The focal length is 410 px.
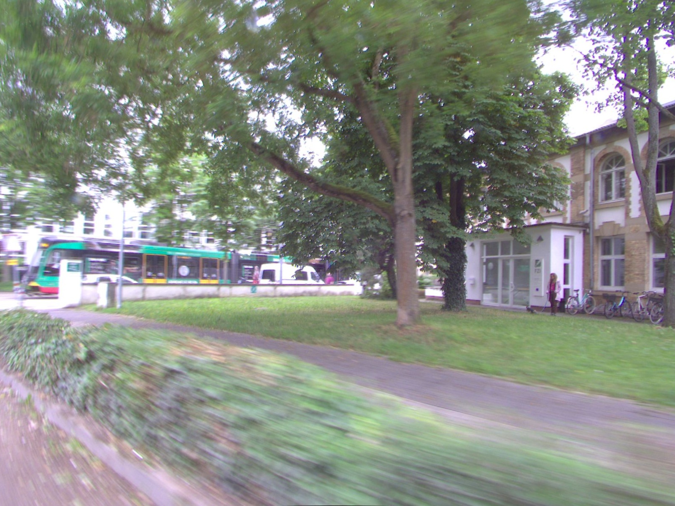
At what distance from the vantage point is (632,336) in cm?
913

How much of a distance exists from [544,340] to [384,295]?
54.5 ft

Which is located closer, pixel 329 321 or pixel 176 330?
pixel 176 330

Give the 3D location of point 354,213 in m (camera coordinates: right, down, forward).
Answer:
(0.51, -1.18, 12.73)

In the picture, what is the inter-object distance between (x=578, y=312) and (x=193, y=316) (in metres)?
15.2

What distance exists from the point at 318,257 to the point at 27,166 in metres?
7.76

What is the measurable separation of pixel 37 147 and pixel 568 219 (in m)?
20.6

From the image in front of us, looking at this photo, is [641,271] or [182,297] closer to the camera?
[641,271]

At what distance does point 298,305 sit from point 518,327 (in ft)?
32.2

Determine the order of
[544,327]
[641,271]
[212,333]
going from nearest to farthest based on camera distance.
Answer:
[212,333]
[544,327]
[641,271]

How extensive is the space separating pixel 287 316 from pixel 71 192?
6.67 m

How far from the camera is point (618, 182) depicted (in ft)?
59.0

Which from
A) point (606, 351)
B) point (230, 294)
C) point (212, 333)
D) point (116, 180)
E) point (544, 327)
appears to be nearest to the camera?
point (606, 351)

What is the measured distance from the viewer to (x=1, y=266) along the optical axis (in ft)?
113

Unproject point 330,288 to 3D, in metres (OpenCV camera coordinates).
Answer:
(-0.46, 2.32, 27.75)

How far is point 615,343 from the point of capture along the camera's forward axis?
26.8 ft

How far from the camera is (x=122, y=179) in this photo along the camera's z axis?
493 inches

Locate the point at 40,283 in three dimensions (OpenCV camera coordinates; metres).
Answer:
(-16.26, 1.60, 22.46)

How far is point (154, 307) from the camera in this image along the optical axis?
45.8 feet

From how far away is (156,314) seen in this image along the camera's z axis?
12.2 metres

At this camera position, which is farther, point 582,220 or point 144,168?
point 582,220

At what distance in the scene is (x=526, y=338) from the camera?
8.67 meters

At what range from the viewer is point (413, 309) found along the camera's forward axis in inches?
347
